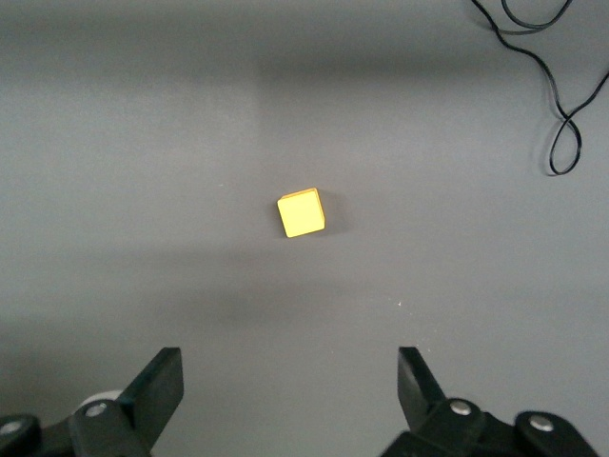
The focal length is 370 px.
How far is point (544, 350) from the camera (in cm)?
54.4
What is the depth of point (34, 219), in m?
0.548
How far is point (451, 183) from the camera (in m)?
0.503
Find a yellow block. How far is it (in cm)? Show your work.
Location: (301, 209)
Opposite edges: (281, 217), (321, 207)
Apparent size = √((321 - 281)² + (217 - 207)²) = 41 px
Actual size ≈ 5.3 cm
Depth = focal length × actual size / apparent size = 370 × 5.3 / 41 = 47.8 cm
